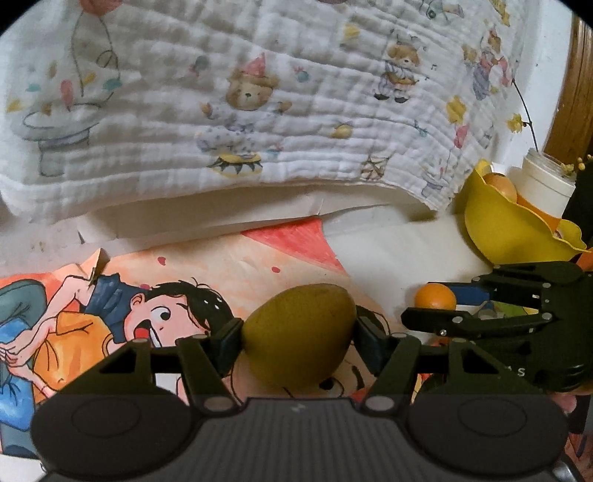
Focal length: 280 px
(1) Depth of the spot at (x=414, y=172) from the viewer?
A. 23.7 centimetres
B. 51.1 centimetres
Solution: A
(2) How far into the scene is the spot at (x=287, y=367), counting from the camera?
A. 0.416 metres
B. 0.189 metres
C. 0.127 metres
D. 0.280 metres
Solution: C
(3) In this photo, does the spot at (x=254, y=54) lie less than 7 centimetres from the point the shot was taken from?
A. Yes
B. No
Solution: B
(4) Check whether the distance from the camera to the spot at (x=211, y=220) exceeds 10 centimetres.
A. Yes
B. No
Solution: A
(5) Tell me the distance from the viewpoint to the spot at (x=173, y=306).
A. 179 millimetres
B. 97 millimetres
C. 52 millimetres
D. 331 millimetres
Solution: A
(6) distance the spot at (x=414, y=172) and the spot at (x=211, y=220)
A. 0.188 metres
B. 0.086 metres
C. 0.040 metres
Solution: A
